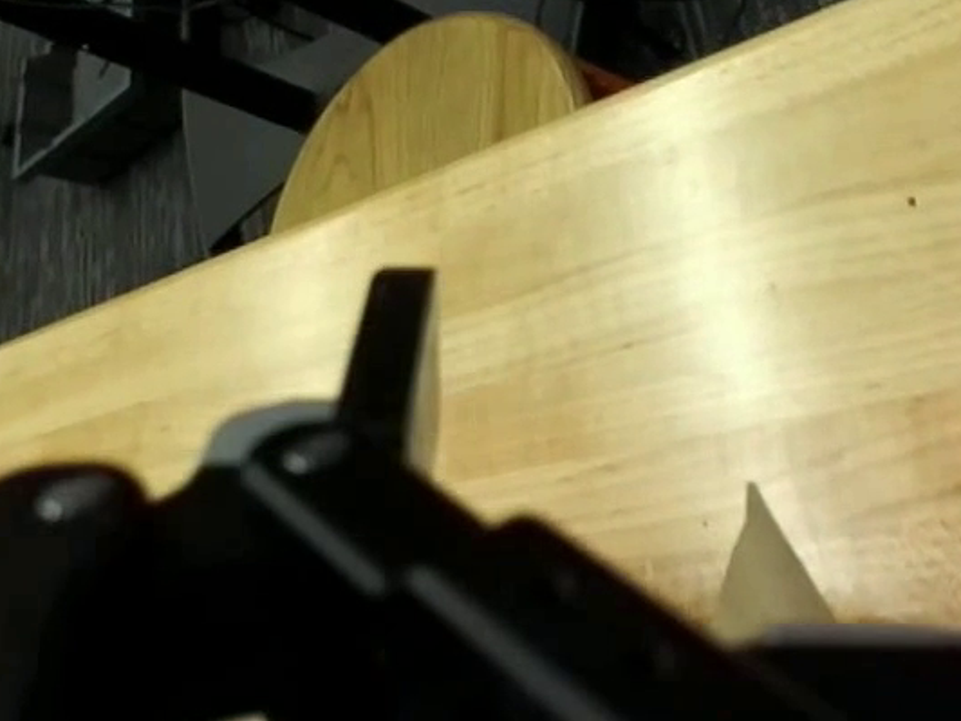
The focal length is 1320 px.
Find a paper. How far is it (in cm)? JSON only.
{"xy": [770, 584], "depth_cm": 21.6}
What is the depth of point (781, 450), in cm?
31.1
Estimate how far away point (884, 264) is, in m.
0.31
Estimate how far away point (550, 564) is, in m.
0.09
